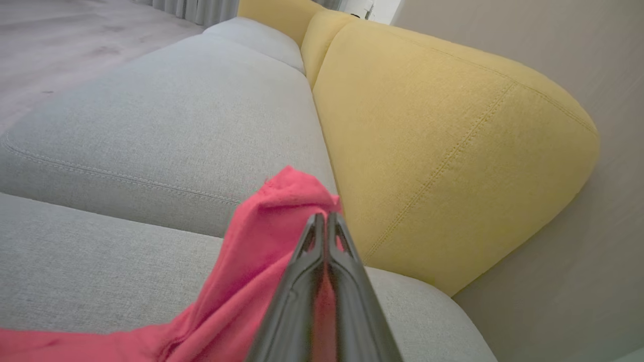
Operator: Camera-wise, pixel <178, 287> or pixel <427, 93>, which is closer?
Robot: Pixel <178, 287>.
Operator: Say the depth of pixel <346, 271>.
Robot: 76 mm.
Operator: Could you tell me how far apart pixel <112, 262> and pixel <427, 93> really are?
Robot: 466 mm.
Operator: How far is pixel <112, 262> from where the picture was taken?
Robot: 214 mm.
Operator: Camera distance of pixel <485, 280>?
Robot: 540 mm.
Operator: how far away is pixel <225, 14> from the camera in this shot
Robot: 2747 mm.
